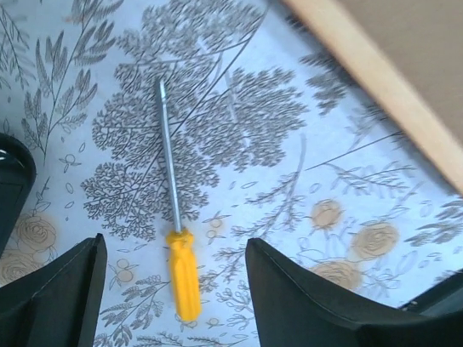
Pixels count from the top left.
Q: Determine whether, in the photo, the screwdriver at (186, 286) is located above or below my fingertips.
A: below
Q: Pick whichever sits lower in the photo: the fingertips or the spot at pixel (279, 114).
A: the fingertips
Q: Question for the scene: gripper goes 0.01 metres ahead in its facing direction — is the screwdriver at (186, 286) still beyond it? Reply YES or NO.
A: YES
